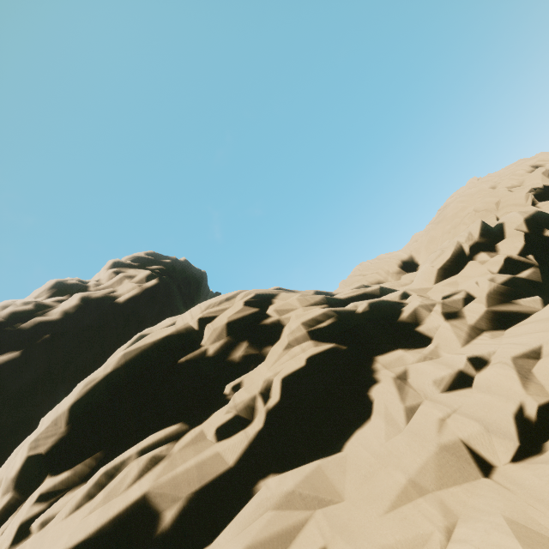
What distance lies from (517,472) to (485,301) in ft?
21.9

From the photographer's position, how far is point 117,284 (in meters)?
33.4

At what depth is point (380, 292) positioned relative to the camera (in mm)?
15805

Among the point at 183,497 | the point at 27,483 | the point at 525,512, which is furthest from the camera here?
the point at 27,483

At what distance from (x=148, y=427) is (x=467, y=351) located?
12.1 metres

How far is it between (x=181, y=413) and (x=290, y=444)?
175 inches

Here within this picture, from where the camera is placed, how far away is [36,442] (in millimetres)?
10156

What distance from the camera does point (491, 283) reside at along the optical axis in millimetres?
11656

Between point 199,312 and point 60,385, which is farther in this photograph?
point 60,385

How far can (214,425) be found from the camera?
940 cm

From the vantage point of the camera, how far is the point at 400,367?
32.8ft

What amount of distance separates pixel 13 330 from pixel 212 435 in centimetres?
2658

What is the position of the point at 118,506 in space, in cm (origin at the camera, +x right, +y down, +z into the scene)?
(-437, 651, 770)

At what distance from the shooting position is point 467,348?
9.85m

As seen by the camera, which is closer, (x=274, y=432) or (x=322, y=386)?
(x=274, y=432)

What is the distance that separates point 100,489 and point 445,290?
1558 cm

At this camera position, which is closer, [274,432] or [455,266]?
[274,432]

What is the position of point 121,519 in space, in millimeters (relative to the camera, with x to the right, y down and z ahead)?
(-4186, 6695, 7504)

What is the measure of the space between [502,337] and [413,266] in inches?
782

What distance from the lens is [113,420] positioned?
1071cm

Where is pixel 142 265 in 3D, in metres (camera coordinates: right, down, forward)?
(-20.06, -1.37, 41.81)

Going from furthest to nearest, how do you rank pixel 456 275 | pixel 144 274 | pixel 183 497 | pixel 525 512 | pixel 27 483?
pixel 144 274
pixel 456 275
pixel 27 483
pixel 183 497
pixel 525 512

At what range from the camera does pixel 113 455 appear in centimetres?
984
